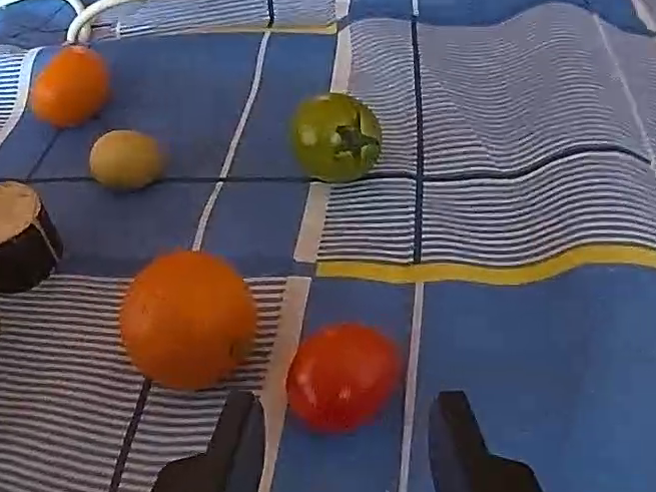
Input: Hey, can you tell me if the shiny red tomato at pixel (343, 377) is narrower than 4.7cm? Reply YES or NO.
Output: YES
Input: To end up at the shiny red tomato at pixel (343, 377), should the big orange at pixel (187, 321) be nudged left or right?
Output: Right
